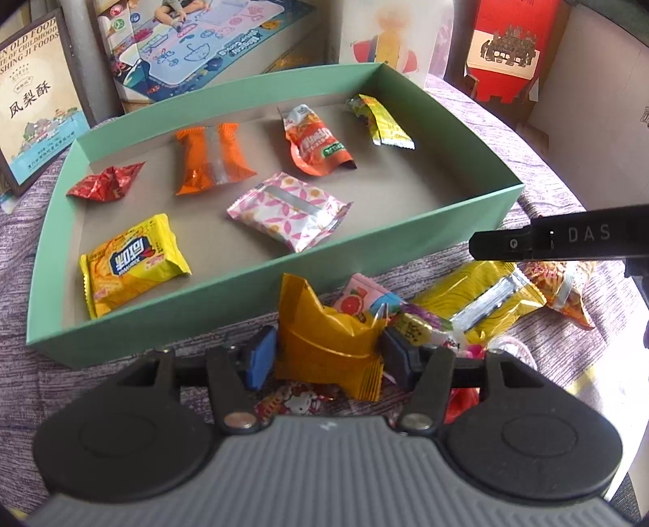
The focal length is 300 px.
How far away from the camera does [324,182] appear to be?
0.851 ft

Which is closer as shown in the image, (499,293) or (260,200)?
(499,293)

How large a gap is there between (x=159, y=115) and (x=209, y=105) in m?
0.057

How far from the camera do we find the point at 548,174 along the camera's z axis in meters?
0.332

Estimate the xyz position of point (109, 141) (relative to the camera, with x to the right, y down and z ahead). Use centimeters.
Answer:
(-24.0, -13.1, 25.0)

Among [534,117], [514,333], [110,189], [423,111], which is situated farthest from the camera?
[534,117]

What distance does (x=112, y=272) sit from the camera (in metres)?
0.179

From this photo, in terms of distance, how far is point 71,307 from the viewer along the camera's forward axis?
0.177 metres

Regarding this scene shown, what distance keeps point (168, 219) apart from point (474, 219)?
0.247m

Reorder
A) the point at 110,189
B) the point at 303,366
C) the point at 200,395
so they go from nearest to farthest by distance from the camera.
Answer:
1. the point at 303,366
2. the point at 200,395
3. the point at 110,189

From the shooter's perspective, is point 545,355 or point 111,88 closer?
point 545,355

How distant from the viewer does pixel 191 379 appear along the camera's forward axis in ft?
0.278

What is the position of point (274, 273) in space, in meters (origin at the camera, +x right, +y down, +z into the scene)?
(-0.028, 0.007, 0.159)

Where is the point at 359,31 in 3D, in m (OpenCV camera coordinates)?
(0.040, -0.288, 0.298)

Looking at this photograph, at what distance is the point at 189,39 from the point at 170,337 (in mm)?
369

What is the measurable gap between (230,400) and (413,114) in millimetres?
328

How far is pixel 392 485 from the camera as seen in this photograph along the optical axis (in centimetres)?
4.1

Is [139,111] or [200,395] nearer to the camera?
[200,395]

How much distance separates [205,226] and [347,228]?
0.114 metres

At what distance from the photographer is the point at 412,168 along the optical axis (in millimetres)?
278

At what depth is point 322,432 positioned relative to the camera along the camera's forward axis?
0.057 meters

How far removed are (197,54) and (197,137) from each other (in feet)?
0.569

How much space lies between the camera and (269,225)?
21.6cm
